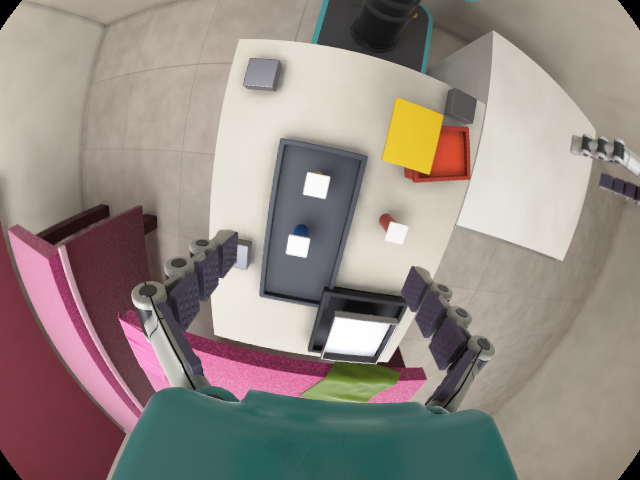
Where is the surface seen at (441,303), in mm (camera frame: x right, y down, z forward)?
(65, 34, 109)

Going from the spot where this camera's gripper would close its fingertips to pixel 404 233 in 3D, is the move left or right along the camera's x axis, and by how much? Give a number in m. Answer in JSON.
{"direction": "right", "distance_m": 0.136}

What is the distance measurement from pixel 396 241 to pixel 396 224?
0.097ft

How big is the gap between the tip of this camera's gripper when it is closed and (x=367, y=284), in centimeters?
35.6

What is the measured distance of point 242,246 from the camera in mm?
420

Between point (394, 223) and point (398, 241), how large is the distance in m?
0.033

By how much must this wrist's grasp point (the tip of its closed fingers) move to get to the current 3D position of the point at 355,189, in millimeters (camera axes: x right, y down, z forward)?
(58, -102, 235)

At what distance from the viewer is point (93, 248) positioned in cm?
64.0

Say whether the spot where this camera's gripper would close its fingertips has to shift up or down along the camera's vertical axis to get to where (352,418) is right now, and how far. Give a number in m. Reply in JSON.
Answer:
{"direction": "down", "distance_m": 0.022}

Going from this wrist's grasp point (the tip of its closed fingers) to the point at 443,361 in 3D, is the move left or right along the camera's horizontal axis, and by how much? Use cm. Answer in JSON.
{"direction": "right", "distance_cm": 5.7}

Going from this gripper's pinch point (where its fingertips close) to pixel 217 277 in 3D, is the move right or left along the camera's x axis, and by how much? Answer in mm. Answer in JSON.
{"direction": "left", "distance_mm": 59}

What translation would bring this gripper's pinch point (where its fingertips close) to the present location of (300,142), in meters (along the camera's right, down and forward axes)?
(-0.035, -0.176, 0.206)

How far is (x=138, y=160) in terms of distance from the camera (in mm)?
1034

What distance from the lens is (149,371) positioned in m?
0.668

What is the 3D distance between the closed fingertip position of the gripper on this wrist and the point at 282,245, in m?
0.301

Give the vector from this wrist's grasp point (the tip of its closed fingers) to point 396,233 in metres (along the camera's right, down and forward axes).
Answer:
(0.121, -0.027, 0.212)

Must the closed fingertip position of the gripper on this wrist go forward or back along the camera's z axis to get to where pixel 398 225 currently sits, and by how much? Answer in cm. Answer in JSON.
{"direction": "forward", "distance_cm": 20.7}

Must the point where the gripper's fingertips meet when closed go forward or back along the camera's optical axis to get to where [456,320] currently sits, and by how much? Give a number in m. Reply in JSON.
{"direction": "back", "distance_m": 0.053}

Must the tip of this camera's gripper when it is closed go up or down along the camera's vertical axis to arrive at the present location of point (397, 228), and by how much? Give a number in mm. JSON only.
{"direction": "up", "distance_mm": 34}

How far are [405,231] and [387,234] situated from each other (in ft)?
0.103
